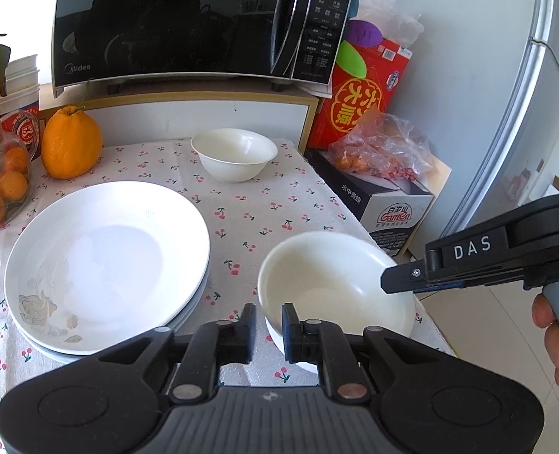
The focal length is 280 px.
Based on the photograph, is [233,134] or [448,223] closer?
[233,134]

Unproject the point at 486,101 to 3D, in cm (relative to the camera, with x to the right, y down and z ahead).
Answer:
(51.6, -32.1, 50.4)

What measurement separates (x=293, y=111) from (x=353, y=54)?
0.172 m

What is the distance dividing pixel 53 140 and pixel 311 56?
1.319 feet

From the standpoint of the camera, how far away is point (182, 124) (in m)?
0.439

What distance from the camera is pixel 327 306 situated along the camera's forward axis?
20.0 cm

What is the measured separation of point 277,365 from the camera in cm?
18.9

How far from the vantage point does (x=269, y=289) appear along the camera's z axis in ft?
0.595

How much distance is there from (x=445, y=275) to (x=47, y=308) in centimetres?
25.2

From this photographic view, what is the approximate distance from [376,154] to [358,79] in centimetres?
20.1

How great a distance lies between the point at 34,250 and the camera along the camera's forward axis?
0.172 m

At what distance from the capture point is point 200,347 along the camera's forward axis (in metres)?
0.077

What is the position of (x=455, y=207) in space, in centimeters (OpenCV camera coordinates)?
(48.0, -6.1, 65.3)

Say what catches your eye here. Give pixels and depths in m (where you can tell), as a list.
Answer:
- smaller white bowl (234,158)
- cherry-print table (271,215): 0.327 m

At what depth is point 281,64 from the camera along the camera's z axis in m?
0.393

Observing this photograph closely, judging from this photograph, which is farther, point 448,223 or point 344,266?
point 448,223

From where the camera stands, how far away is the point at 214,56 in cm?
35.1
